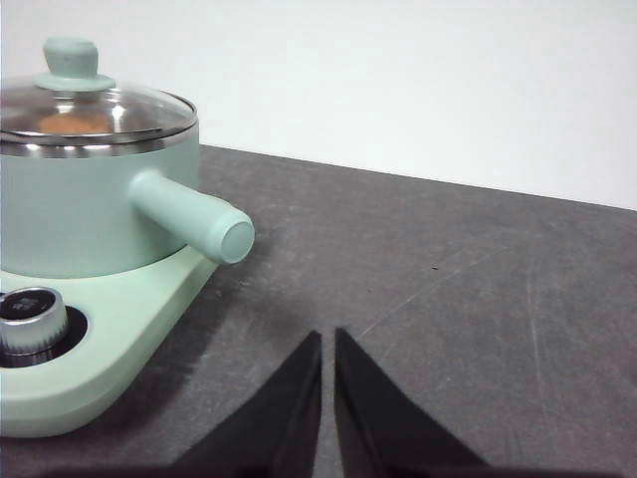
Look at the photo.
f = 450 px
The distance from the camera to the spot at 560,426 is 301 mm.
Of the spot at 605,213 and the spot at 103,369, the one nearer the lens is the spot at 103,369.
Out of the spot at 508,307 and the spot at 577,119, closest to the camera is the spot at 508,307.
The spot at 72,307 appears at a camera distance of 265 mm.
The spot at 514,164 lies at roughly 705 mm from the camera.
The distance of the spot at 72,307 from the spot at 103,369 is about 59 mm.
